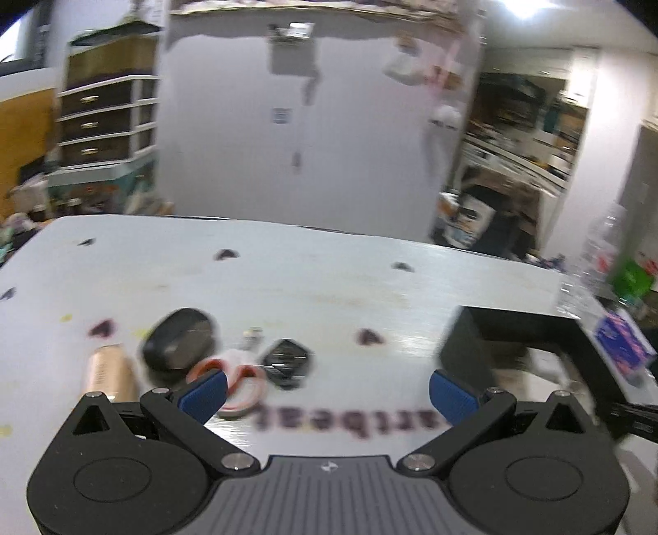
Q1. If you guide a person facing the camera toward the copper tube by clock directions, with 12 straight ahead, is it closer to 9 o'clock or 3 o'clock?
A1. 3 o'clock.

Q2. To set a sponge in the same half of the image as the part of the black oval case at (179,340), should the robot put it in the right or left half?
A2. Left.

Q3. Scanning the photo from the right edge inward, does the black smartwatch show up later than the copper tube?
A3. No.

